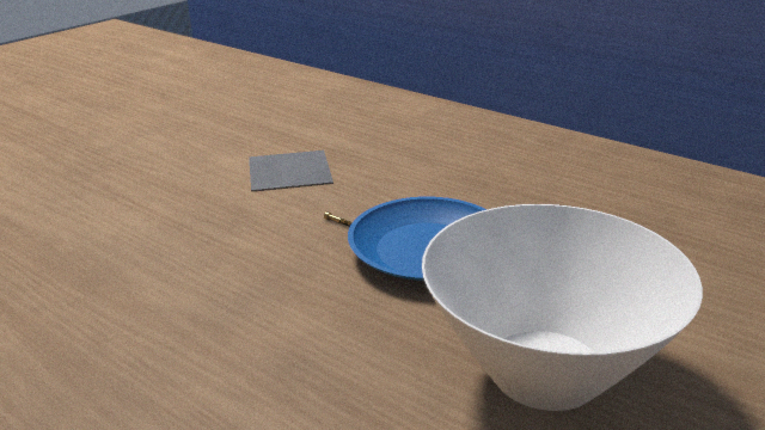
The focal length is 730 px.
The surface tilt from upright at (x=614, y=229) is 23 deg.
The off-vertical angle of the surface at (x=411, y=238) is 90 deg.
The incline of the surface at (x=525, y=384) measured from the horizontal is 59 deg.
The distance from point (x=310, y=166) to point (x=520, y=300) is 338 mm.
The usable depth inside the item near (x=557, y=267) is 79 mm.
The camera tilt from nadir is 61 deg.
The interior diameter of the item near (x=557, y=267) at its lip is 166 mm.
